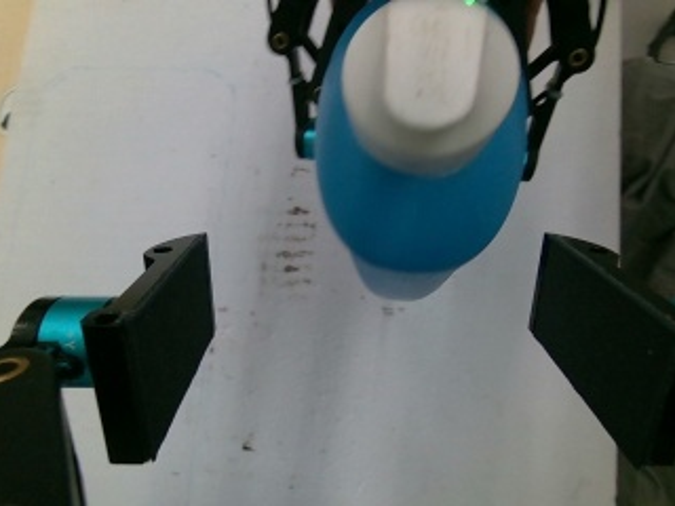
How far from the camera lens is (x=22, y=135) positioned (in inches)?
15.38

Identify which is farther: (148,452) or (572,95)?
(572,95)

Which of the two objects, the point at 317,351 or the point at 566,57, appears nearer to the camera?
the point at 566,57

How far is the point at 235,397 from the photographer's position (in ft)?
1.121

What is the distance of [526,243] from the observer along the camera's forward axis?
34.0 cm

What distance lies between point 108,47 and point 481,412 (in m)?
0.427

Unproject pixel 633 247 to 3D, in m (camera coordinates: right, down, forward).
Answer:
(0.258, -0.005, 0.398)

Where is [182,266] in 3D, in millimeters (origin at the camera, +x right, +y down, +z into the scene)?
(-31, 3, 91)

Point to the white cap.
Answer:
(435, 66)

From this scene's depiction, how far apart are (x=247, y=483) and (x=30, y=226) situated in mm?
274

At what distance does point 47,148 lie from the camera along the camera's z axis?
0.387 metres

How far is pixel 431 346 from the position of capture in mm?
334

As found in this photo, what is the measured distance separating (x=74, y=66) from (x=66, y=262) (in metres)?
0.174

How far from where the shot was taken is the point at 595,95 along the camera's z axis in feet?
1.154

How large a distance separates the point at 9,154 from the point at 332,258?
295 mm

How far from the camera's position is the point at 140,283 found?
8.3 cm

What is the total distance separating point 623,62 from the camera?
1.350ft
